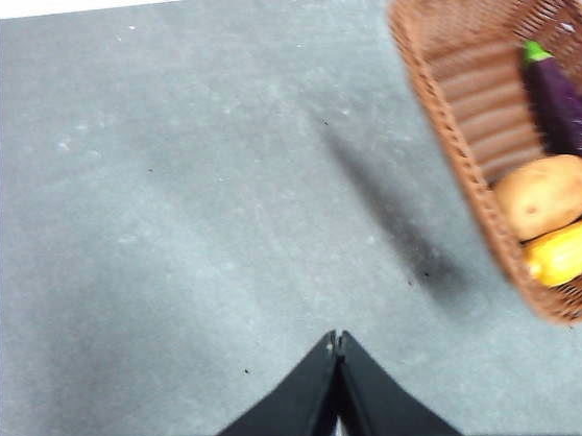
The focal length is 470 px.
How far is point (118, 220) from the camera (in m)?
0.455
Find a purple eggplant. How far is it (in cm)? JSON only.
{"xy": [564, 120], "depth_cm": 41.2}
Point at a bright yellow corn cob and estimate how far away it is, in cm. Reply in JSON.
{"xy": [564, 252], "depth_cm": 36.0}
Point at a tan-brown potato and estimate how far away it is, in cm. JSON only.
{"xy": [549, 192], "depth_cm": 36.9}
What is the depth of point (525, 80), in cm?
45.9
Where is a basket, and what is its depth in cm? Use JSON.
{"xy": [460, 46], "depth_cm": 45.6}
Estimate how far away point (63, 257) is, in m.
0.420
